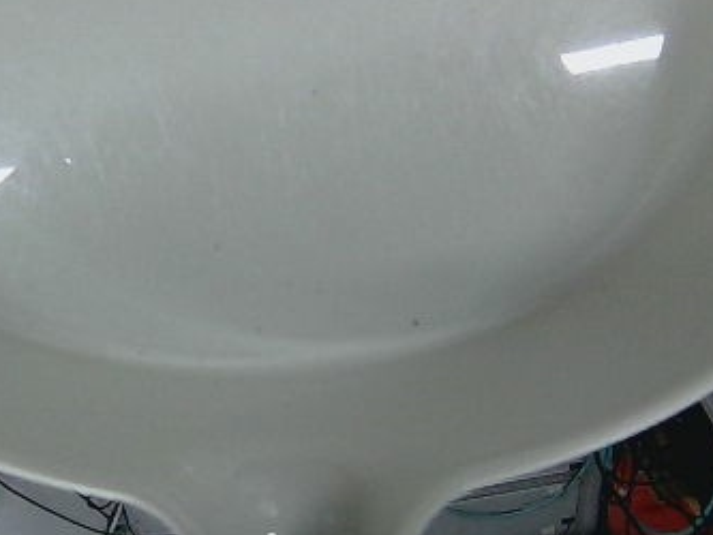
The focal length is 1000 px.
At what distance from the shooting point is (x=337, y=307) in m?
0.208

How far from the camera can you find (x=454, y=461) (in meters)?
0.158

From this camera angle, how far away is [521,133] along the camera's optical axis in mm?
214

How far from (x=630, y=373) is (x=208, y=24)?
0.347 feet

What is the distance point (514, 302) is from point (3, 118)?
0.110m

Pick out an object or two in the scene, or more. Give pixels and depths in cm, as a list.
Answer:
- white dustpan (228, 174): 20.7 cm

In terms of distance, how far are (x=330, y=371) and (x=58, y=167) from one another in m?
0.069

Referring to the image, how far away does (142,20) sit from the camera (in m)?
0.202

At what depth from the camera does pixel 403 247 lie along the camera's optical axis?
0.690 feet

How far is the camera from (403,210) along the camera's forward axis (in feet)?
0.693

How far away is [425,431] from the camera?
6.68 inches

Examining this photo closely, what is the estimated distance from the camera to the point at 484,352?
19.6cm

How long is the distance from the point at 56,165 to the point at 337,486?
0.093 metres

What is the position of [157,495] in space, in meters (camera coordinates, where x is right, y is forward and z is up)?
(-0.031, 0.151, -0.036)

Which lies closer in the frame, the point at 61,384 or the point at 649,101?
the point at 61,384

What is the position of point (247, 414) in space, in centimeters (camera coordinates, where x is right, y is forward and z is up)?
(-2.0, 18.0, -2.7)

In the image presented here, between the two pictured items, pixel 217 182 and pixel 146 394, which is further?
pixel 217 182
